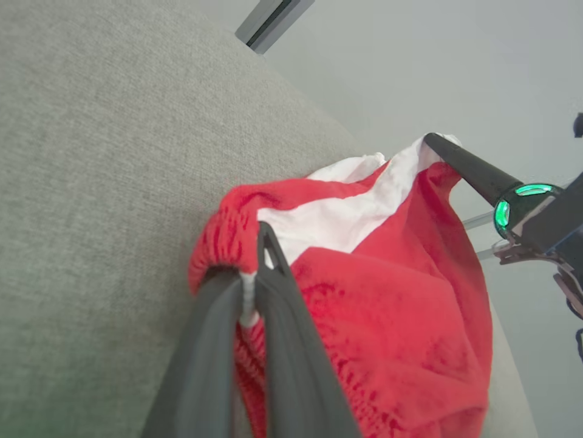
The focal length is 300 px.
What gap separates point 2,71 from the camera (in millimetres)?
90

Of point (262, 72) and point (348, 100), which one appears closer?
point (262, 72)

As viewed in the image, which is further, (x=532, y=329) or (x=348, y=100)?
(x=532, y=329)

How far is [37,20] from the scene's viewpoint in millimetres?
108

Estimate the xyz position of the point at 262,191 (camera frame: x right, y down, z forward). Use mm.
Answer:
(-15, -14, 152)

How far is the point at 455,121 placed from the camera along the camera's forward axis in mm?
750

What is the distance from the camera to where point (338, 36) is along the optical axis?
0.553m

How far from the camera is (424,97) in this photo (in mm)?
684

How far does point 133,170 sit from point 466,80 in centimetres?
74.1

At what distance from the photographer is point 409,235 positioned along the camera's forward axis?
26.6 cm

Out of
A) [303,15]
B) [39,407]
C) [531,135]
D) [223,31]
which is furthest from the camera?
[531,135]

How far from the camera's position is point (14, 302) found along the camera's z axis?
73 millimetres

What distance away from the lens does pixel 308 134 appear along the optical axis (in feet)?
0.831

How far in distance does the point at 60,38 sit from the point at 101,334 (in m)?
0.124

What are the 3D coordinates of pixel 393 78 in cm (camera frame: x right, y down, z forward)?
(21.2, -29.2, 63.7)

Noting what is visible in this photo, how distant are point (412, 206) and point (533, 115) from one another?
0.690 meters

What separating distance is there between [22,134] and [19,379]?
0.076m
